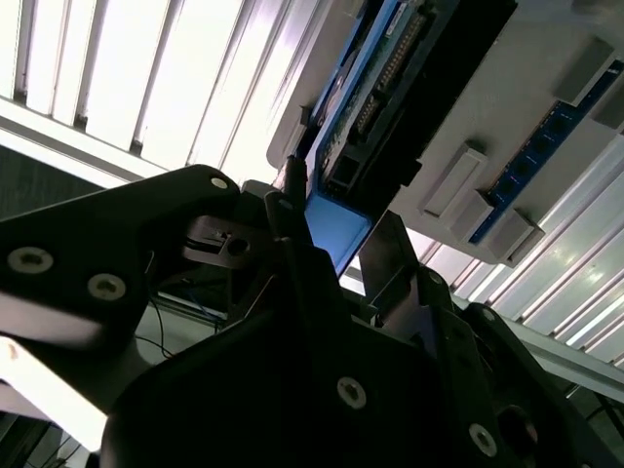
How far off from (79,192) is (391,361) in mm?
1299

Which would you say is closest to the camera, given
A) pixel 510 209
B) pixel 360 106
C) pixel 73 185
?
pixel 360 106

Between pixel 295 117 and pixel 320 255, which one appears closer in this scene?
pixel 320 255

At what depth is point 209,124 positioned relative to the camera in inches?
10.37

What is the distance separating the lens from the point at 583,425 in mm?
87

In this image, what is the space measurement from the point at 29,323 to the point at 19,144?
27.6cm

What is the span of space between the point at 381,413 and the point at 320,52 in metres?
0.219

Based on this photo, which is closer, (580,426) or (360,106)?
(580,426)

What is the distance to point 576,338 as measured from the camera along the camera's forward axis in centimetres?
36.1

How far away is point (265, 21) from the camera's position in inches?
9.06

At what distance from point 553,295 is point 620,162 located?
0.123 m

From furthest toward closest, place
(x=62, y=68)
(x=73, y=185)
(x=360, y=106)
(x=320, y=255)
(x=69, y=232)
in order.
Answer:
1. (x=73, y=185)
2. (x=62, y=68)
3. (x=360, y=106)
4. (x=320, y=255)
5. (x=69, y=232)

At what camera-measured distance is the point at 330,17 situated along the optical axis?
223 mm

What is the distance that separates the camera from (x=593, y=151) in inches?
10.26

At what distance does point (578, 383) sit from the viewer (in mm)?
391

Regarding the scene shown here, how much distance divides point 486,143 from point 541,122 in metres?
0.036

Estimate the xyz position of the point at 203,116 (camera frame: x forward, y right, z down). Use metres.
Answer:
(0.261, -0.073, -0.078)

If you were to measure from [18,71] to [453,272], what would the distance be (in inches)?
13.67

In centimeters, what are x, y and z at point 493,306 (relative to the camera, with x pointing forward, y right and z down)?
(34.1, 16.2, 6.6)

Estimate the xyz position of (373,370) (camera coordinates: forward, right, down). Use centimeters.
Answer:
(7.1, 1.2, 2.6)

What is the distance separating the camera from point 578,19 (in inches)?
4.58

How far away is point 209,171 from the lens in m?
0.109

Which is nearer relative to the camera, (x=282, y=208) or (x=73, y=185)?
(x=282, y=208)
